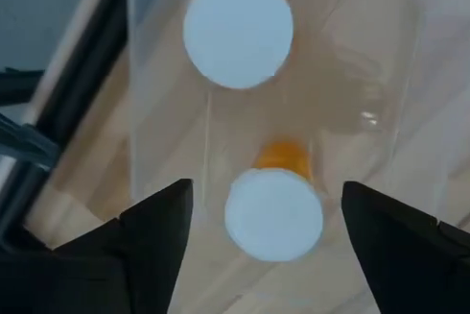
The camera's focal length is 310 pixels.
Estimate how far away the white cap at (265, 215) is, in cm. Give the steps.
True size: about 4.3 cm
Edge pixels: (225, 215), (321, 215)
Apparent size = 321 - 225 = 96 px
Distance = focal length * true size / apparent size = 310 * 4.3 / 96 = 13.9 cm
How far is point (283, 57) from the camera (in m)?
0.12
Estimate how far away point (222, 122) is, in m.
0.20
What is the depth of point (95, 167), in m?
0.23
